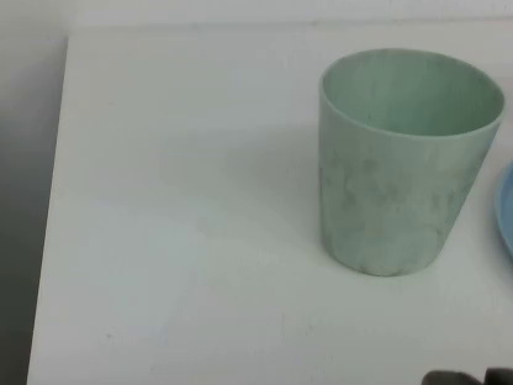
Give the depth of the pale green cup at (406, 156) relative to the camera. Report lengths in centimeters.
roughly 30.8 cm

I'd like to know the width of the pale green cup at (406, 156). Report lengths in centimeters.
roughly 7.1 cm

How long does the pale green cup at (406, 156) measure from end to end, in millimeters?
roughly 108 mm

